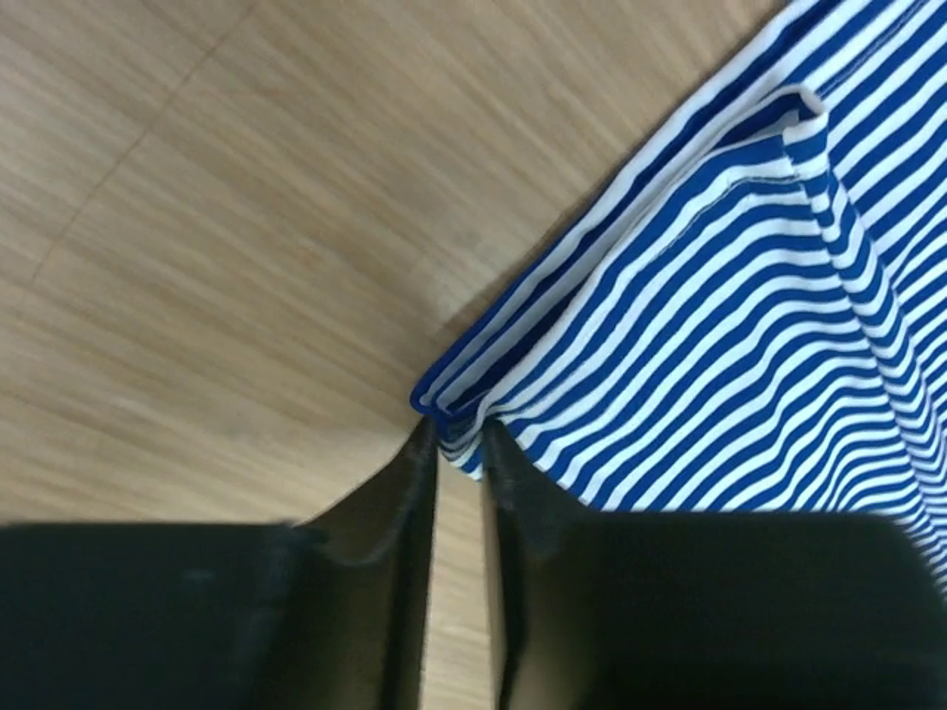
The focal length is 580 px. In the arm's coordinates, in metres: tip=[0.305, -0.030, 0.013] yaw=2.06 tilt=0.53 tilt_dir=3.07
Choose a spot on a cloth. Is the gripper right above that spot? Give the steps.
Cloth: pixel (725, 343)
Where the gripper would land: (460, 426)
Offset right in the picture: about 0.080 m
Offset up in the picture: about 0.013 m
Picture right, in the arm's axes = (cos(yaw), sin(yaw)) = (cos(2.06), sin(2.06)) = (-0.470, 0.883)
Picture up, in the arm's axes = (-sin(yaw), cos(yaw)) = (-0.883, -0.470)
Move = offset right * picture right + offset up * picture up = 0.080 * (-0.470, 0.883) + 0.013 * (-0.883, -0.470) = (-0.049, 0.065) m
New position = tip + move = (0.305, -0.030) + (-0.049, 0.065) = (0.256, 0.035) m
Length of the move = sqrt((-0.049)^2 + 0.065^2) = 0.081 m
Lined up (within 0.02 m)? 0.081 >= 0.02, so no
